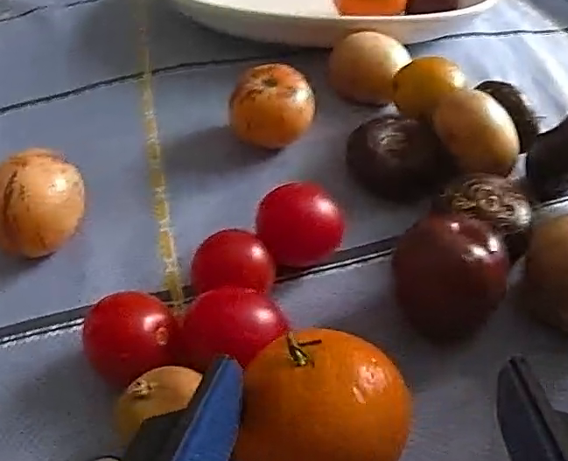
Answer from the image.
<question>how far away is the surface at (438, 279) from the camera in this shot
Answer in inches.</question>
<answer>6.2in</answer>
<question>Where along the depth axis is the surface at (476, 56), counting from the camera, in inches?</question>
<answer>13.0in</answer>
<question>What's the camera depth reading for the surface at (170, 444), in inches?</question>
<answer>3.3in</answer>
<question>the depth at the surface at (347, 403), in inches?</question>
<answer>4.6in</answer>
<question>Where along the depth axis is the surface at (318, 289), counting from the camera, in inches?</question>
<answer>7.5in</answer>
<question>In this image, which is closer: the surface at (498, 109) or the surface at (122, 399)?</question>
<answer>The surface at (122, 399)</answer>
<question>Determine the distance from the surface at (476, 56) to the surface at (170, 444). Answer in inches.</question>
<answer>12.7in</answer>
